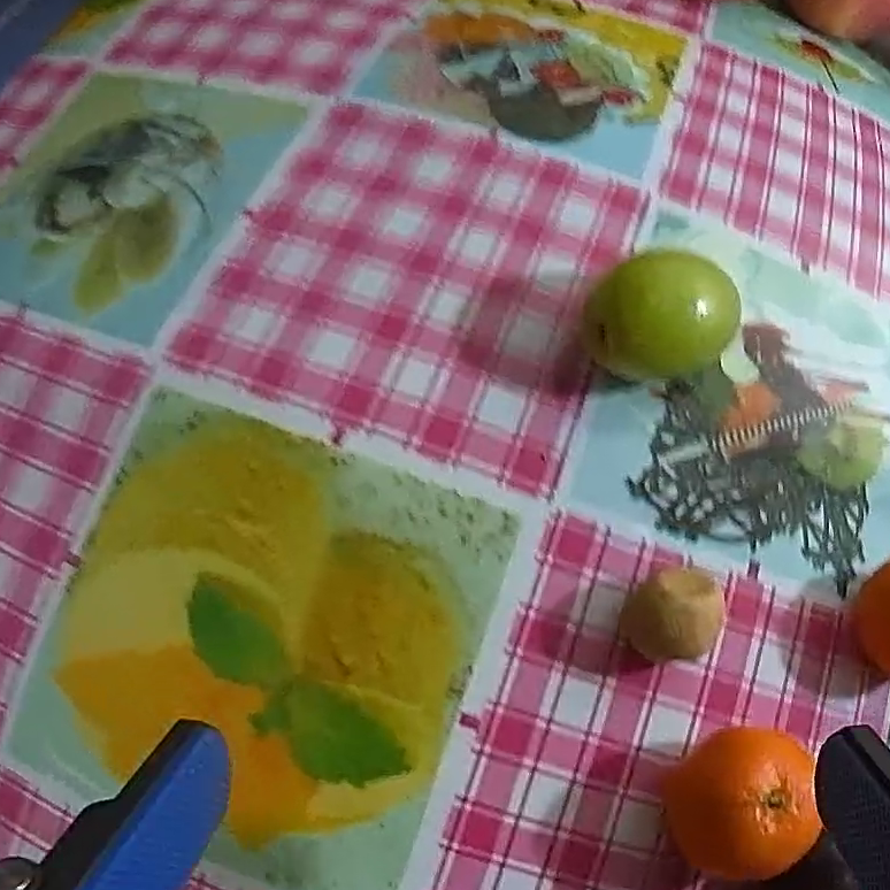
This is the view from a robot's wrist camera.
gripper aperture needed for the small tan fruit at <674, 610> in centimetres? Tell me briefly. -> 2.6 centimetres or so.
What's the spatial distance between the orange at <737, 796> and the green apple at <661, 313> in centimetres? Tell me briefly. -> About 12.3 centimetres, straight-line.
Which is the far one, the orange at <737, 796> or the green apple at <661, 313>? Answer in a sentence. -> The farther one is the green apple.
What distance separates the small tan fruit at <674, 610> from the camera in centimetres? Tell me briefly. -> Roughly 16.9 centimetres.
